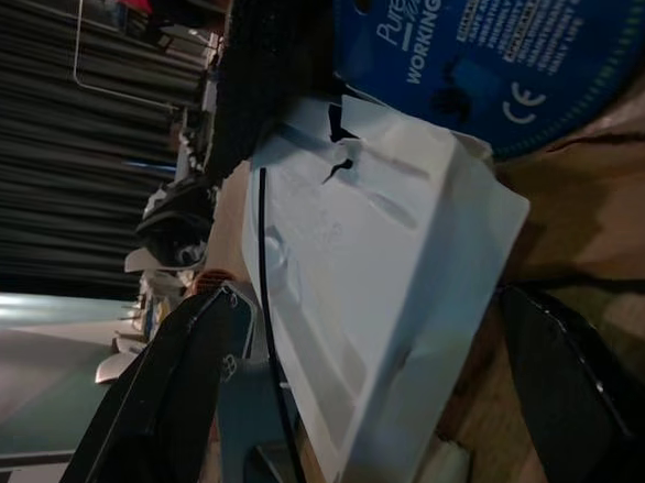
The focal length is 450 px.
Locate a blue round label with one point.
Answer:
(495,55)

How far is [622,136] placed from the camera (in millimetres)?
96

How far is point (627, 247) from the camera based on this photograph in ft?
0.304

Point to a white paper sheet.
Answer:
(385, 309)

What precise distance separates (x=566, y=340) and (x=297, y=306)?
12.0 centimetres

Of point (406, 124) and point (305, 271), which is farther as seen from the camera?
point (305, 271)

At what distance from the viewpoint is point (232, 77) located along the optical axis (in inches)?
6.00

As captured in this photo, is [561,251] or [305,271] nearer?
[561,251]

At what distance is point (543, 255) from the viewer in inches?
4.25

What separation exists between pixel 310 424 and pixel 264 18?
128mm

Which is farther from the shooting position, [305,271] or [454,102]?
[305,271]

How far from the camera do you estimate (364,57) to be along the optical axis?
0.139 meters

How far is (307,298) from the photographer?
0.176m

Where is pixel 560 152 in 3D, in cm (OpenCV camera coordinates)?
(6.0, -2.2, 11.0)

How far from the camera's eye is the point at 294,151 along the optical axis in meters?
0.201

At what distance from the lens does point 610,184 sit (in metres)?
0.097

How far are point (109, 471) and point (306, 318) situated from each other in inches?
4.57

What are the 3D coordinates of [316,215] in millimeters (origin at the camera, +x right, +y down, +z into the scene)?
(-2, -10, 174)

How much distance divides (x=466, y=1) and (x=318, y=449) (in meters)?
0.128
